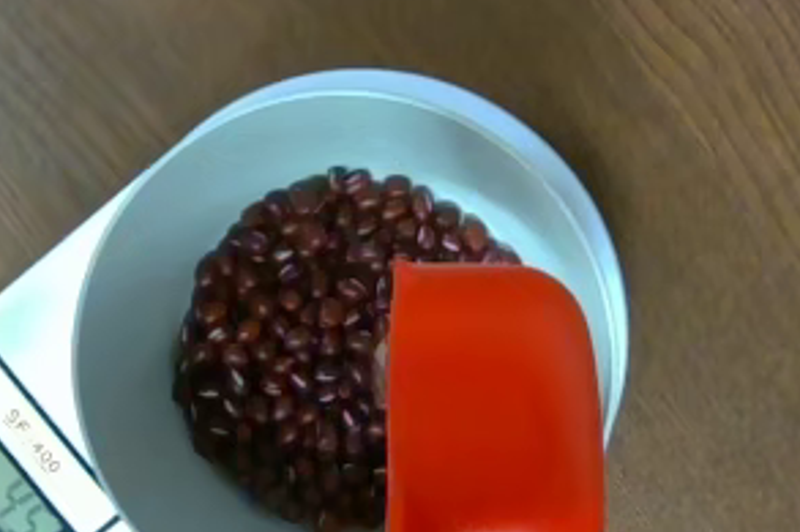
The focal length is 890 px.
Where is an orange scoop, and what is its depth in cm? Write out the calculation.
Position in the image: (495, 391)
Endpoints: (389, 452), (602, 457)
Size in the image = sqrt((602 - 389)^2 + (457 - 452)^2) = 213 px
Real size: about 2.6 cm
Distance = focal length * real size / size in the image = 890 * 2.6 / 213 = 10.9 cm
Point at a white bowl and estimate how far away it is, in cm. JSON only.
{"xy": [361, 118], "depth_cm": 20.4}
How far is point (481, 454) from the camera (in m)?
0.105
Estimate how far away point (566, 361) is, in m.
0.111
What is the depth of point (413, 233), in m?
0.233
